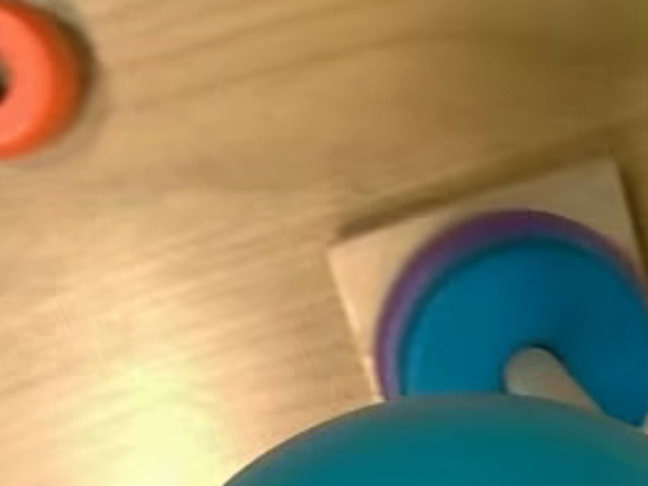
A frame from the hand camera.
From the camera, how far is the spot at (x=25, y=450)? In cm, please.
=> Approximately 30.1 cm.
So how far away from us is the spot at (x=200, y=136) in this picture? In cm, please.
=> 28.7 cm, roughly.
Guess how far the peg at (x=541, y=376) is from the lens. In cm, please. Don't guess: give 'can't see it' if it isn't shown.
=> Depth: 22.0 cm.
